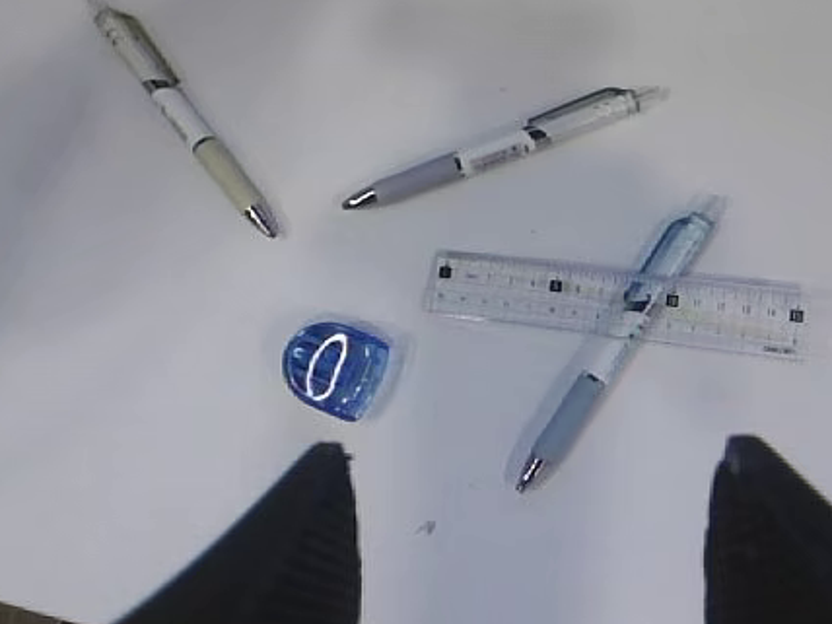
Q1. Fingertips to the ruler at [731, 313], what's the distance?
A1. 28.9 cm.

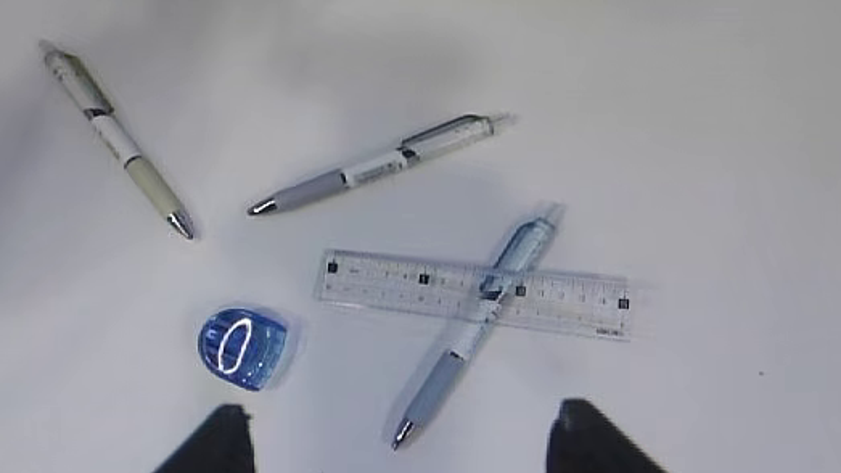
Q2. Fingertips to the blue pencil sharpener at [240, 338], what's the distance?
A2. 28.2 cm.

